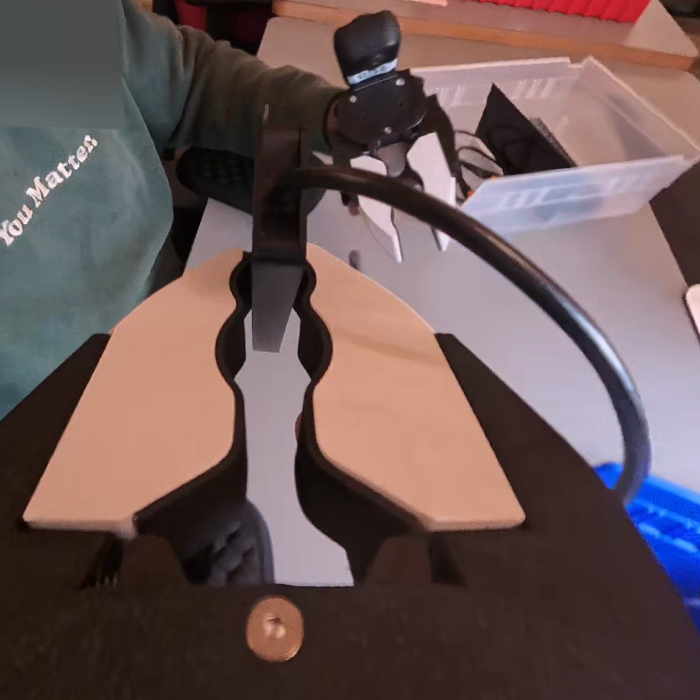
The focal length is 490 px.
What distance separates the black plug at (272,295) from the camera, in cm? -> Roughly 11.2cm from the viewpoint.
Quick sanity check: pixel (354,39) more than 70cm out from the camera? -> no
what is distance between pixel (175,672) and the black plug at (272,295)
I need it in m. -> 0.076m or so.
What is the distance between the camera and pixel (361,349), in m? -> The camera is 0.093m from pixel (361,349).
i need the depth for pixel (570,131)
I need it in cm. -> 72.4cm or so.
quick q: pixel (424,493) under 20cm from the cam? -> yes
